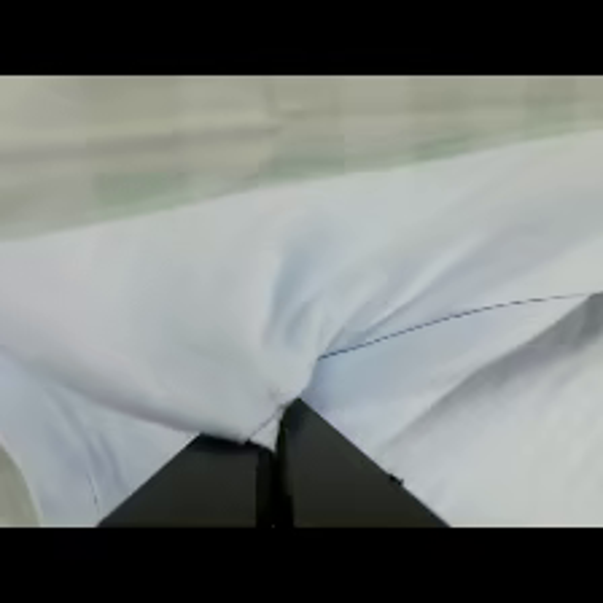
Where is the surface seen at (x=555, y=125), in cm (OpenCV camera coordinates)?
(15.0, -10.2, 35.4)

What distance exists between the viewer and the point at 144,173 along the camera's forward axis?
0.26 m

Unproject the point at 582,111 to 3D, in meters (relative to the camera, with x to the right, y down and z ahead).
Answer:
(0.168, -0.112, 0.361)

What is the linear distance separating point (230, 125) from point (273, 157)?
0.077 ft

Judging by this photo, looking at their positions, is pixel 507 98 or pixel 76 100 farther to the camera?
pixel 507 98

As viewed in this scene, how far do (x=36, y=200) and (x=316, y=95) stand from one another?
0.421ft

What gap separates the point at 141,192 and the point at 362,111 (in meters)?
0.11

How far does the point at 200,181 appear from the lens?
26.8 cm

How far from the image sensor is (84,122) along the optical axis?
9.65 inches

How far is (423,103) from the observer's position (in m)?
0.31

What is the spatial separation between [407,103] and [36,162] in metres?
0.17

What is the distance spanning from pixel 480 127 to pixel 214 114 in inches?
5.69

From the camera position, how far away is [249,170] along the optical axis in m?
0.28

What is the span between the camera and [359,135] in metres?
0.30

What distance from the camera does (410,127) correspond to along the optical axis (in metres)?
0.31

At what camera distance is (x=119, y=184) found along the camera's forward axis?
0.834 feet

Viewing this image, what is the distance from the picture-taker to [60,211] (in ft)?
0.81

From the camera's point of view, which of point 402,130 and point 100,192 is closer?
point 100,192

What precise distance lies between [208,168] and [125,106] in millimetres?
41

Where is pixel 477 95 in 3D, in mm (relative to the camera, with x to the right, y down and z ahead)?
(99, -109, 327)
